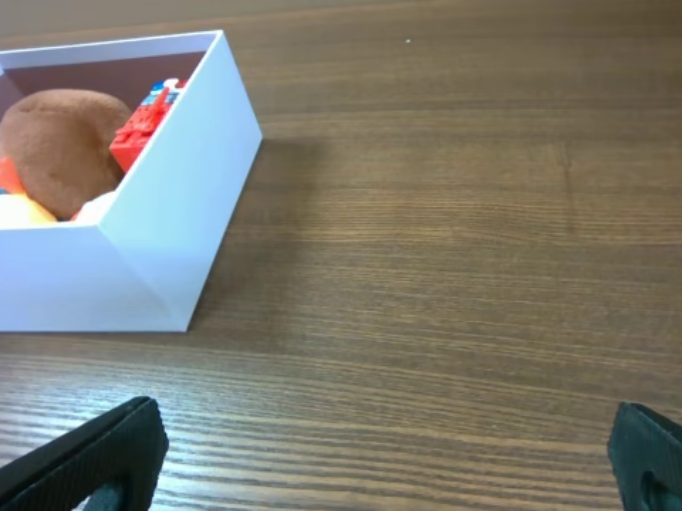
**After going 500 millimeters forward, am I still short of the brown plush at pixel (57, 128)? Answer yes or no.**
no

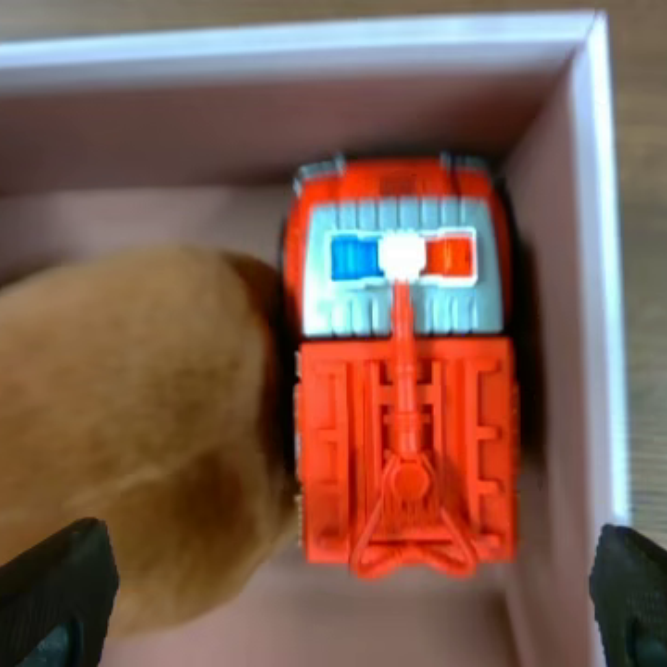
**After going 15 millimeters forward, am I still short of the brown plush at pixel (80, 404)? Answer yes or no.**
yes

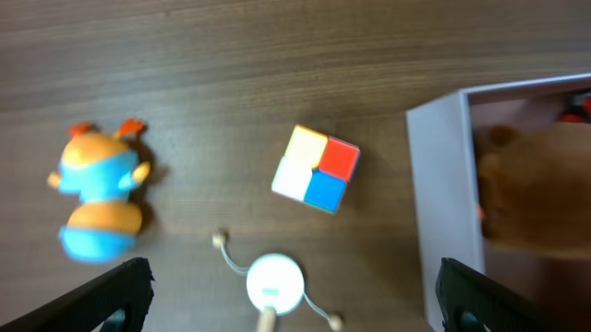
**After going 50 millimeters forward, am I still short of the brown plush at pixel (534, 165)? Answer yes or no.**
yes

